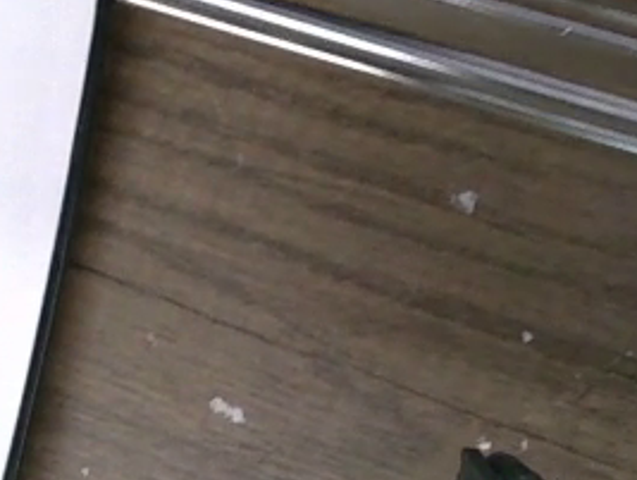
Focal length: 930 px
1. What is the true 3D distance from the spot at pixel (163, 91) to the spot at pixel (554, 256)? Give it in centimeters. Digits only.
10.7
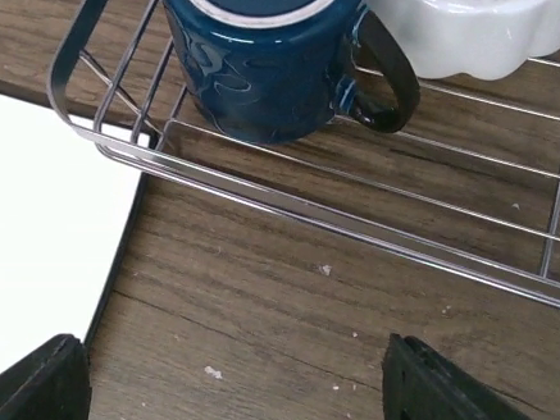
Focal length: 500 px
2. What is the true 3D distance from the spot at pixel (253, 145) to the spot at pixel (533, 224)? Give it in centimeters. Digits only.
15.3
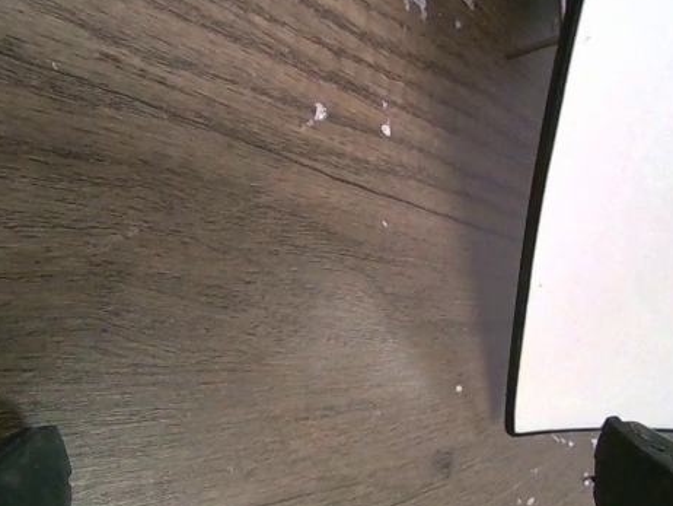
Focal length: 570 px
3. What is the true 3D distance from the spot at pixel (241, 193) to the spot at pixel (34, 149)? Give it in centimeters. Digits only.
4.8
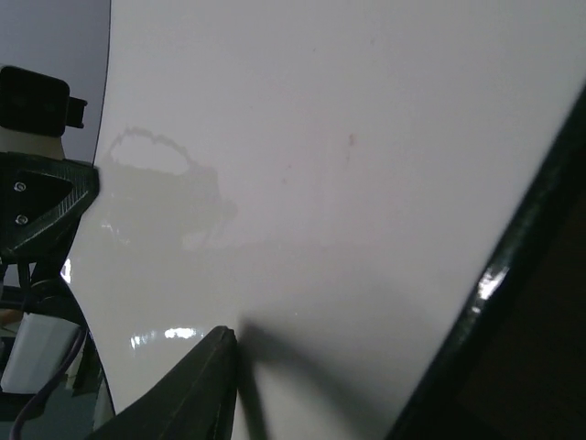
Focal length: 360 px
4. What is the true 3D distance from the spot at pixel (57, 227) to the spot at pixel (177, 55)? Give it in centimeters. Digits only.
14.1
